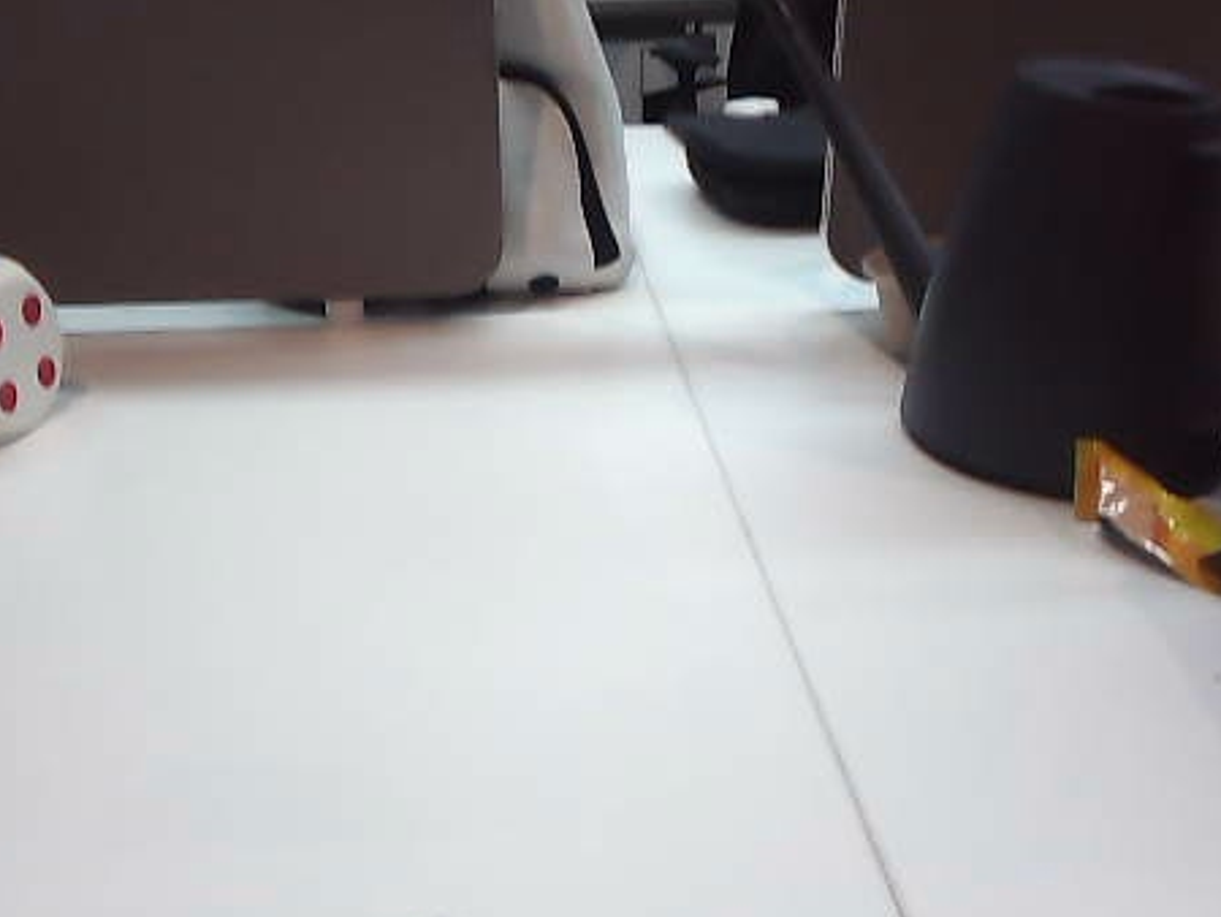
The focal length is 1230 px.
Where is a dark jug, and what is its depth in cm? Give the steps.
Pixel: (1075, 302)
Edge pixels: (914, 438), (1068, 61)
Size in pixels = sqrt((1068 - 914)**2 + (438 - 61)**2) = 407 px
Physical size ~ 17.6 cm
Depth = focal length * physical size / size in pixels = 1230 * 17.6 / 407 = 53.2 cm
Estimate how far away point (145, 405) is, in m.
0.656
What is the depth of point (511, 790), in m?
0.367
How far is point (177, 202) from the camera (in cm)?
72.1
